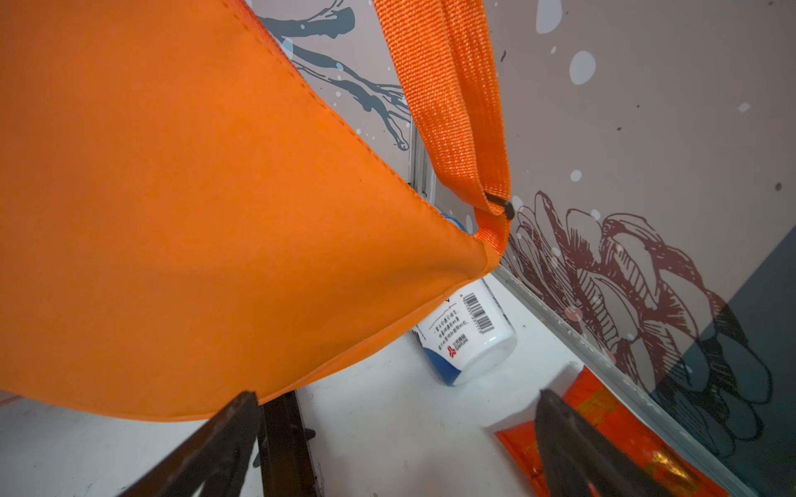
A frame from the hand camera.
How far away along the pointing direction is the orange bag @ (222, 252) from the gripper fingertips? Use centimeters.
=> Looks like 3.0 centimeters.
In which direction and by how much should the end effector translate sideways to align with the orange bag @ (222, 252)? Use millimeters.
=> 66 millimeters to the left, roughly.
